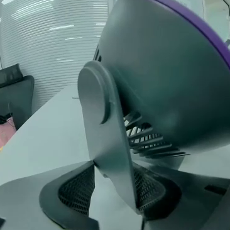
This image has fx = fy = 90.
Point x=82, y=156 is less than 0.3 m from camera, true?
yes
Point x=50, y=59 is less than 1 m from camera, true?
yes
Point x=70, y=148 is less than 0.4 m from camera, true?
yes
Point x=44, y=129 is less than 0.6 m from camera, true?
yes
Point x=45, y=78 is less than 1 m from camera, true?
yes
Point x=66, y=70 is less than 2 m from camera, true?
yes
